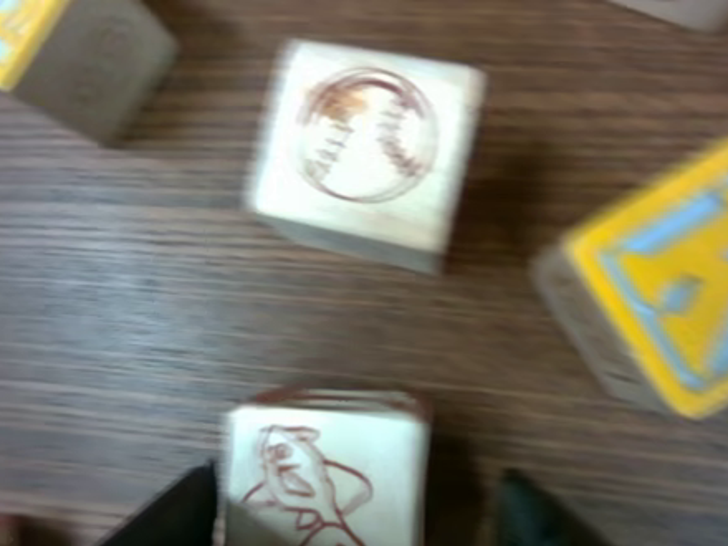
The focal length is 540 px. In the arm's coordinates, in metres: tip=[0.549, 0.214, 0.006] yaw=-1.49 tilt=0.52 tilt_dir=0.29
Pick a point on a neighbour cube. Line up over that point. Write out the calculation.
Neighbour cube: at (705, 288)
Going straight down, the gripper lands at: (356, 493)
Error right in the picture ≈ 0.051 m
Error up in the picture ≈ 0.034 m
Picture right, in the arm's axes = (cos(yaw), sin(yaw)) = (cos(-1.49), sin(-1.49)) = (0.081, -0.997)
Picture up, in the arm's axes = (-sin(yaw), cos(yaw)) = (0.997, 0.081)
Move = error right × picture right + error up × picture up = 0.051 × (0.081, -0.997) + 0.034 × (0.997, 0.081) = (0.038, -0.048) m
New position = tip + move = (0.549, 0.214) + (0.038, -0.048) = (0.587, 0.166) m
Length of the move = √(0.038² + (-0.048)²) = 0.061 m
Lined up already (within 0.02 m)? 0.061 ≥ 0.02, so no
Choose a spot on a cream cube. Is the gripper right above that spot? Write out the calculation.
Cream cube: at (371, 124)
Going straight down, the gripper lands at: (356, 493)
Error right in the picture ≈ 0.005 m
Error up in the picture ≈ 0.060 m
Picture right, in the arm's axes = (cos(yaw), sin(yaw)) = (cos(-1.49), sin(-1.49)) = (0.081, -0.997)
Picture up, in the arm's axes = (-sin(yaw), cos(yaw)) = (0.997, 0.081)
Move = error right × picture right + error up × picture up = 0.005 × (0.081, -0.997) + 0.060 × (0.997, 0.081) = (0.060, 0.000) m
New position = tip + move = (0.549, 0.214) + (0.060, 0.000) = (0.609, 0.214) m
Length of the move = √(0.060² + 0.000²) = 0.060 m
Lined up (within 0.02 m)? 0.060 ≥ 0.02, so no
